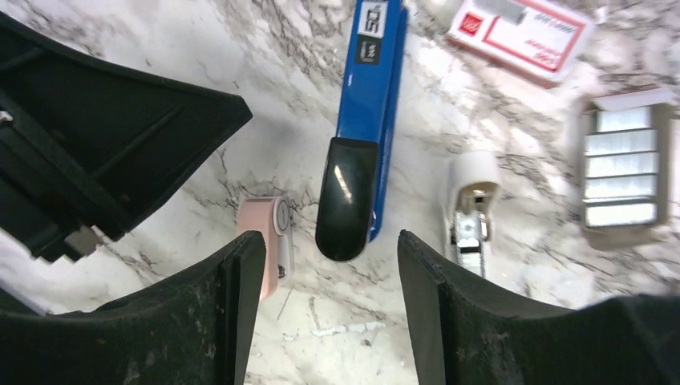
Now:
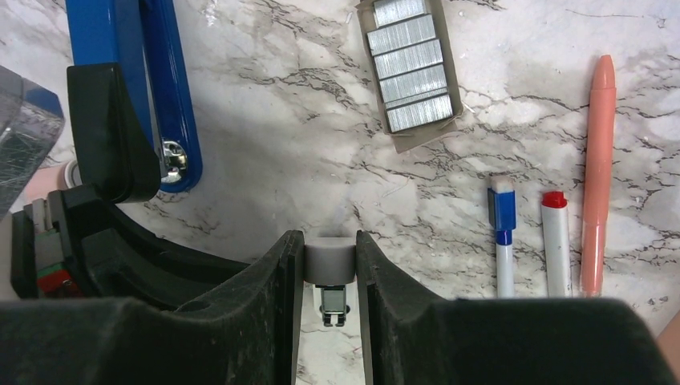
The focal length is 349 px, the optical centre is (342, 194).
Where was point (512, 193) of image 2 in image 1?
out of view
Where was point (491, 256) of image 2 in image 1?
hidden
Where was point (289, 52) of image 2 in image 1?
[500, 137]
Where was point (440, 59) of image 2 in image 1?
[654, 170]
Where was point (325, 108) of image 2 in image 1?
[522, 192]
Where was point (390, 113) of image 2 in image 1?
[588, 209]
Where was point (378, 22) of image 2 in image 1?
[600, 128]
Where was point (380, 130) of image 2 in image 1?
[572, 221]
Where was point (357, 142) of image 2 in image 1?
[545, 228]
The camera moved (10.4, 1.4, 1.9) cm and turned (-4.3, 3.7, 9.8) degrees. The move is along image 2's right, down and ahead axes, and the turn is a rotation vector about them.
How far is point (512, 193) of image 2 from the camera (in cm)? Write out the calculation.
Same point in image 1: out of view, so can't triangulate
Depth ≈ 19.2 cm
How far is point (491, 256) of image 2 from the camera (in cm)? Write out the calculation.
Same point in image 1: hidden, so can't triangulate
Depth ≈ 21.6 cm
